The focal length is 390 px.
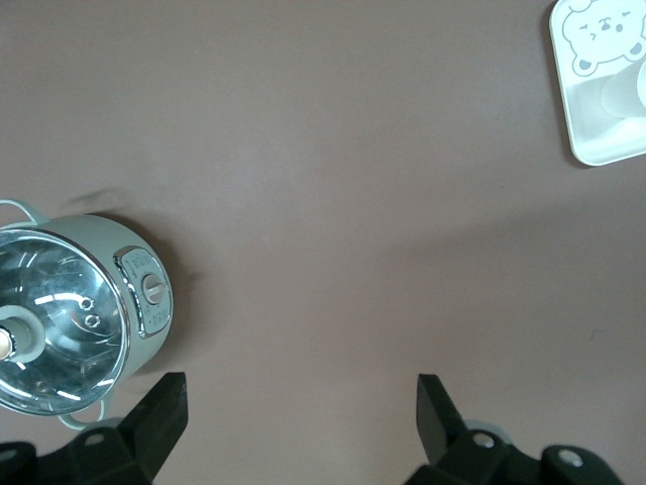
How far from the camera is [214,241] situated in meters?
0.581

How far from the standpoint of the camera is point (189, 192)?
57.0 centimetres

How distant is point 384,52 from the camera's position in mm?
520

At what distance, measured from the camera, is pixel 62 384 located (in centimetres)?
52.8

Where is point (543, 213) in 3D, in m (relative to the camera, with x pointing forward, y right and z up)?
(0.542, 0.303, 0.046)

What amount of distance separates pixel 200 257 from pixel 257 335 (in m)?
0.148

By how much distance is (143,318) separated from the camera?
492 millimetres

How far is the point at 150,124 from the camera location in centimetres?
55.7

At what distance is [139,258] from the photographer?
20.36 inches

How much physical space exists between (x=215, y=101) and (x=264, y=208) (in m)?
0.164

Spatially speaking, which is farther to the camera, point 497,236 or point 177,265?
point 177,265

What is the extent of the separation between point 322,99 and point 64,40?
37.4 cm

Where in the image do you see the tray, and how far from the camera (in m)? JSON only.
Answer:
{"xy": [596, 141], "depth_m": 0.517}

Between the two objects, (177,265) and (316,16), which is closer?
(316,16)

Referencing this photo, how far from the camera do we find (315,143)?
54.6cm

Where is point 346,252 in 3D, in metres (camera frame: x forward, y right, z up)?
(0.570, 0.030, -0.008)

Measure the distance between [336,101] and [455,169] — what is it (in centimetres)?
18.9
